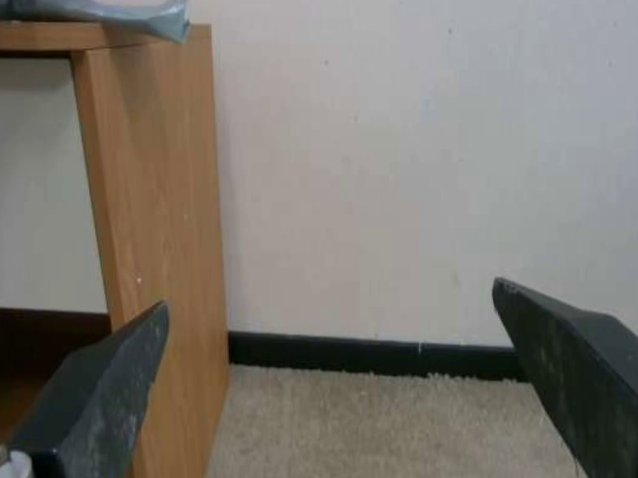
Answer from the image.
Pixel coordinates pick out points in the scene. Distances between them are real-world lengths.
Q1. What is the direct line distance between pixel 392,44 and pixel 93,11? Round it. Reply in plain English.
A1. Best guess: 17 inches.

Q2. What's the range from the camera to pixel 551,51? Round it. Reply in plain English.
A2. Estimated at 24 inches.

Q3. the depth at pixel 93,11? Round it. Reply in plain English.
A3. 11 inches or so.

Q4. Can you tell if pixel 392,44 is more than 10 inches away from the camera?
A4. yes

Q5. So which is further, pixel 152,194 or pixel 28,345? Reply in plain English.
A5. Pixel 28,345, I'd say.

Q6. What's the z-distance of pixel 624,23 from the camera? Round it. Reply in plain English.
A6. It's about 24 inches away.

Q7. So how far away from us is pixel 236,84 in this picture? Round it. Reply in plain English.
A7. It's 25 inches away.

